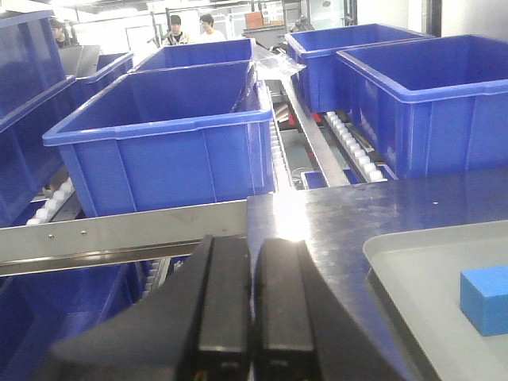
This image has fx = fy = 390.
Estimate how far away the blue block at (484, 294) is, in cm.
29.1
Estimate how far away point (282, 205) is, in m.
0.559
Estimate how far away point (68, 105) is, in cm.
103.9
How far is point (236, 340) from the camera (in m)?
0.076
